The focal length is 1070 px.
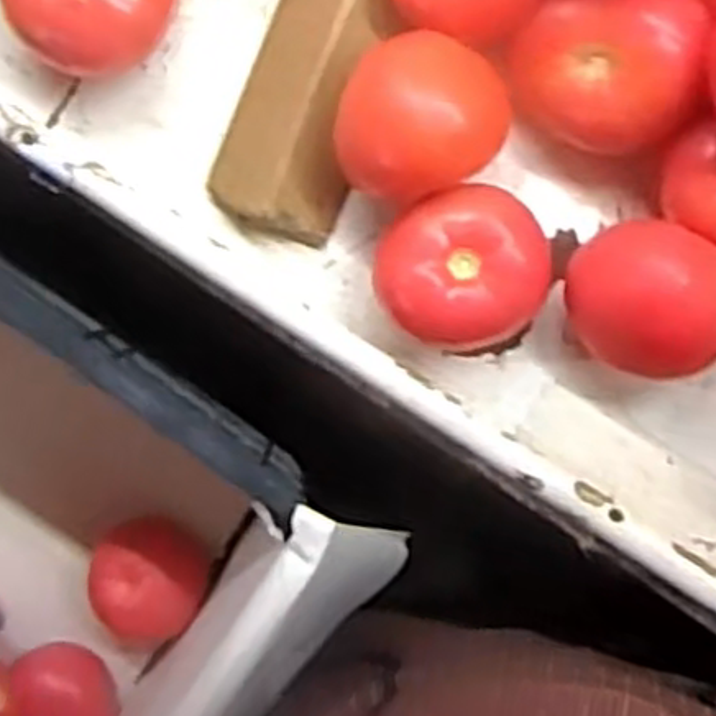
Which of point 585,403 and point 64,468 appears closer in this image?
point 585,403

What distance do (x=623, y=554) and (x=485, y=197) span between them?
7.84 inches

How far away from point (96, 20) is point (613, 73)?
248 mm

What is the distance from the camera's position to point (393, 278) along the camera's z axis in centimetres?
52.4

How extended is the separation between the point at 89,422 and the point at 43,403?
0.039m

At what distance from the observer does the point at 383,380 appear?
565 mm

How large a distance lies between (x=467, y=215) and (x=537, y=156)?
3.24 inches

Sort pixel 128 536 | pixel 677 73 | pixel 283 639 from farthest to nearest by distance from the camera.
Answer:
pixel 128 536 > pixel 283 639 > pixel 677 73

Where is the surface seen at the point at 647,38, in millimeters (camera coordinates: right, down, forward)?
(133, -147, 499)

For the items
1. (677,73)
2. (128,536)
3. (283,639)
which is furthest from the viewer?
(128,536)

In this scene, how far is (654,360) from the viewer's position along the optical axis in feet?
1.724

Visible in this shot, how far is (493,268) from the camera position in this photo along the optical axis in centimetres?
51.3

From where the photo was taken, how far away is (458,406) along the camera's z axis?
22.25 inches

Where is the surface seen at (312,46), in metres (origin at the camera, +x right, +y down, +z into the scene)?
(-0.023, -0.160, 0.540)

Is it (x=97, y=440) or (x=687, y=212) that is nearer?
(x=687, y=212)

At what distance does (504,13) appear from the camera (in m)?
0.517

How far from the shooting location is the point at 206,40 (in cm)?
56.4

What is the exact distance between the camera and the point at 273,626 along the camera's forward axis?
54.3cm

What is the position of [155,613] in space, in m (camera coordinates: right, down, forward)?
(-0.139, 0.174, 0.737)

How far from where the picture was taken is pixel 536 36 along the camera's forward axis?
519 millimetres

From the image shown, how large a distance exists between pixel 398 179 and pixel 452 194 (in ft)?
0.089

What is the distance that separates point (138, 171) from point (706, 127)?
0.283 m
